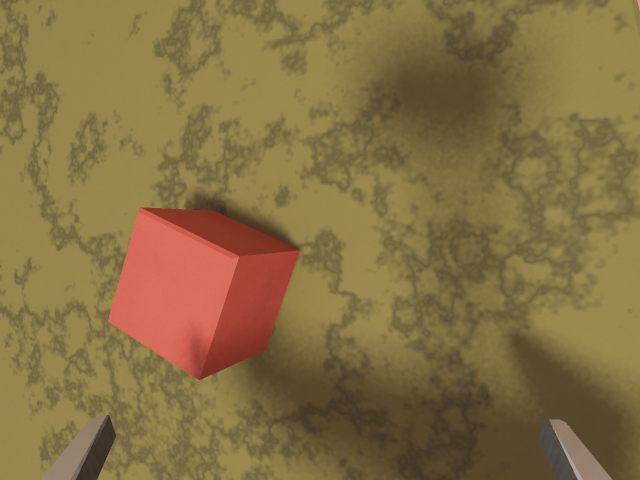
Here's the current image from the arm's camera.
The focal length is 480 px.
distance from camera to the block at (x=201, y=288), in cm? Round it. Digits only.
17

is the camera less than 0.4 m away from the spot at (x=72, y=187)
yep

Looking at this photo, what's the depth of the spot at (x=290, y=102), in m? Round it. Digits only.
0.21

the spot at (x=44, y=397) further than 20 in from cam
nope

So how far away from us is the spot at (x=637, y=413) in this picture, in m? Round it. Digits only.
0.16

